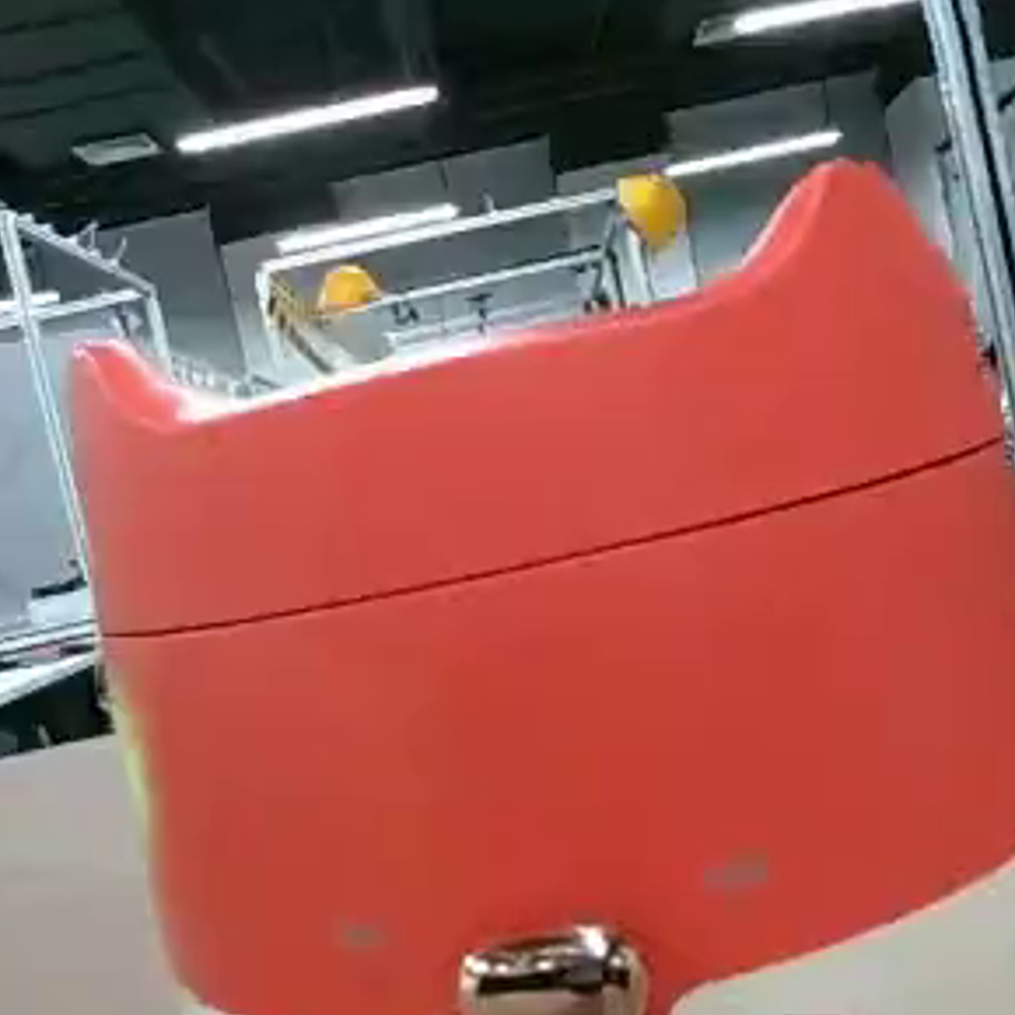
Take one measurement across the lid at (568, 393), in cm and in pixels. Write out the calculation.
Physical size: about 14.6 cm
Edge pixels: (86, 512), (963, 297)
Size in the image = sqrt((963 - 86)^2 + (512 - 297)^2) = 903 px
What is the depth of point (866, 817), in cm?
19.1
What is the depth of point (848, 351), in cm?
19.2
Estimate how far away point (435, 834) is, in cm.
18.7
